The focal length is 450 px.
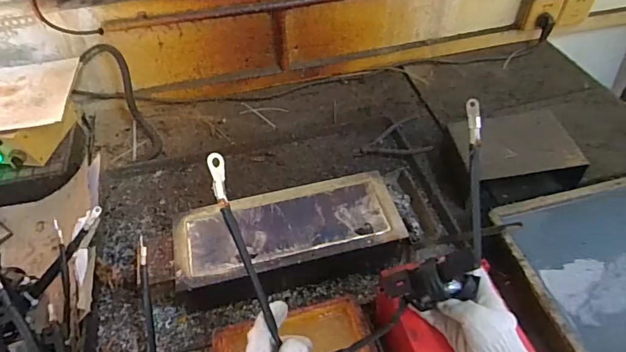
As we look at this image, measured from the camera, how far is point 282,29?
103.6cm

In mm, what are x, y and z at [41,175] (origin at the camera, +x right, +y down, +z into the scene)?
(-516, -1, 859)

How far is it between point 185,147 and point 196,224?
1.037 feet

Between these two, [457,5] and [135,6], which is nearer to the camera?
[135,6]

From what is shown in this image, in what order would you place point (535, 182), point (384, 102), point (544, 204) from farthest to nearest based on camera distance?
1. point (384, 102)
2. point (535, 182)
3. point (544, 204)

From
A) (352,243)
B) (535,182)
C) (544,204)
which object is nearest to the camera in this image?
(352,243)

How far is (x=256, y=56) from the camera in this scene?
107.8 cm

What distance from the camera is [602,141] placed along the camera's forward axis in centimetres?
101.9

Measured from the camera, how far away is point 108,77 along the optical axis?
1053mm

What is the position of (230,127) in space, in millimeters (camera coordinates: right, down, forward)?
(-185, -110, 1015)

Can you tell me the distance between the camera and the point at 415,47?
117.3cm

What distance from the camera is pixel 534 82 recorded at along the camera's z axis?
116.7cm

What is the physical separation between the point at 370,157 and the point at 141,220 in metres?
0.46

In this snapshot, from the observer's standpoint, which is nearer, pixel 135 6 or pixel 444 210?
pixel 444 210

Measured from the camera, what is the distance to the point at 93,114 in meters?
1.04

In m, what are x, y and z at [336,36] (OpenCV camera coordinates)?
(0.058, -0.337, 1.095)

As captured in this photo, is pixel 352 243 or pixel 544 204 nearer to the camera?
pixel 352 243

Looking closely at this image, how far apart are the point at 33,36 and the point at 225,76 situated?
0.41 metres

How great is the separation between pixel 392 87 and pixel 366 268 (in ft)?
1.77

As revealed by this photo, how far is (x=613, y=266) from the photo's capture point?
2.277 feet

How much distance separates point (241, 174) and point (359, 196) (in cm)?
28.1

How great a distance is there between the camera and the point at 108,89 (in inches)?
42.08

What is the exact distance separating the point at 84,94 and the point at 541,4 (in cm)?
115.0
